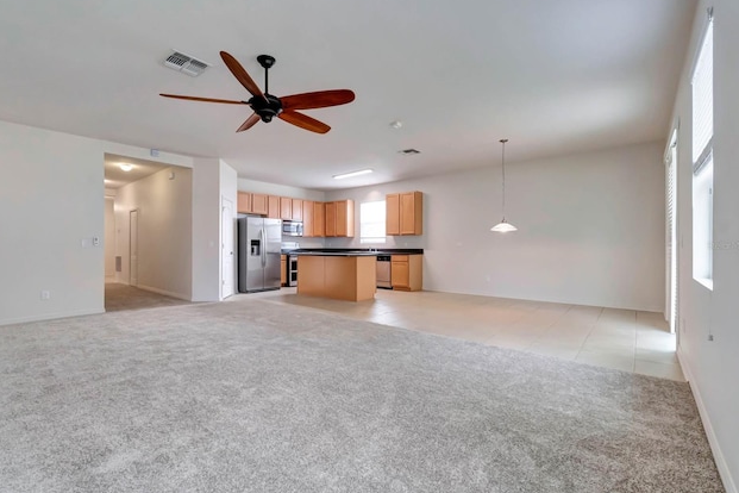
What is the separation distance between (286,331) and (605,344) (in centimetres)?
358

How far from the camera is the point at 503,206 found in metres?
6.94

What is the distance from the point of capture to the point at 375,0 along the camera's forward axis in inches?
88.7

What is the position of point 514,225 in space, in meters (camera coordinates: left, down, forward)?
(-2.91, -0.42, 6.81)

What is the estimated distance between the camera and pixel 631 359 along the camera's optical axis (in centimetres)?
319

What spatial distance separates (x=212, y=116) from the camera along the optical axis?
427 cm

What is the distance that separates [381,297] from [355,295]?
795 millimetres

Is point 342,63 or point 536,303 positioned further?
point 536,303

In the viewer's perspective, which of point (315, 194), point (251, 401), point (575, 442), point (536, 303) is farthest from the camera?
point (315, 194)

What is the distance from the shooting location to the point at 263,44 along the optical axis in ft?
8.99

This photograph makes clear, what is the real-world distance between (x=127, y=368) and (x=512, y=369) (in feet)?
10.8

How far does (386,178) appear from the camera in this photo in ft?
26.9

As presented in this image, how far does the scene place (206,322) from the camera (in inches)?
182

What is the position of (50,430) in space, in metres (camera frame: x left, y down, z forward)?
(1.83, 1.05, 1.94)

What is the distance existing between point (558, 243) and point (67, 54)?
717 cm

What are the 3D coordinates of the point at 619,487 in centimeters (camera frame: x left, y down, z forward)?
(-110, 106, 150)

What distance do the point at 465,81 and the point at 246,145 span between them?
3700 millimetres

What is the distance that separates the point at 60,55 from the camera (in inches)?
114

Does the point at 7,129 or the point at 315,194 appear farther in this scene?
the point at 315,194

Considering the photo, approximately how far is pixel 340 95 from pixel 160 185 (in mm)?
6269

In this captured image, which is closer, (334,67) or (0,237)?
(334,67)

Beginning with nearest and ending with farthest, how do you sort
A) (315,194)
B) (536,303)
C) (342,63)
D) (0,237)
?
(342,63), (0,237), (536,303), (315,194)

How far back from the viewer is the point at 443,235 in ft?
25.9
